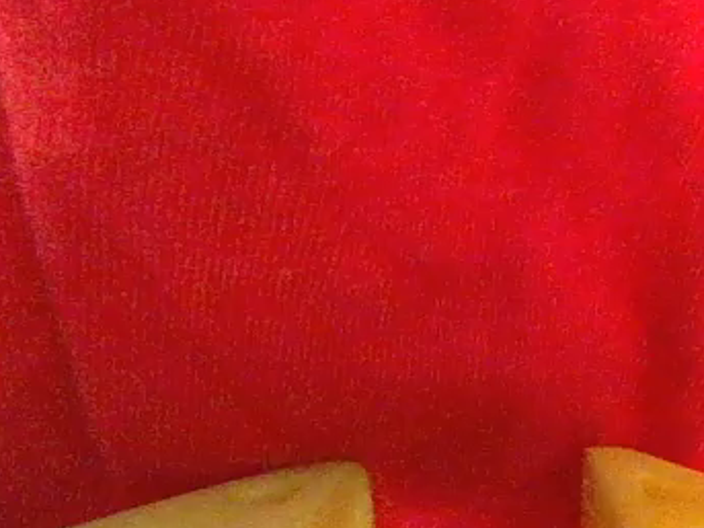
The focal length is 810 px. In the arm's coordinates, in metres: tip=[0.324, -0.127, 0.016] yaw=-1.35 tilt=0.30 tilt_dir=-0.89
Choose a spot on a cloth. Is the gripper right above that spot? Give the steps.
Cloth: at (456, 91)
Going straight down, the gripper lands at: (462, 493)
Gap right in the image ≈ -0.001 m
Gap up in the image ≈ 0.047 m
Image right, in the arm's axes = (cos(yaw), sin(yaw)) = (cos(-1.35), sin(-1.35)) = (0.219, -0.976)
Image up, in the arm's axes = (-sin(yaw), cos(yaw)) = (0.976, 0.219)
Move = gap right × image right + gap up × image up = -0.001 × (0.219, -0.976) + 0.047 × (0.976, 0.219) = (0.046, 0.011) m
Goal = tip + move = (0.324, -0.127) + (0.046, 0.011) = (0.370, -0.116) m
Distance to move = √(0.046² + 0.011²) = 0.047 m
Lined up (within 0.02 m)? 0.047 ≥ 0.02, so no
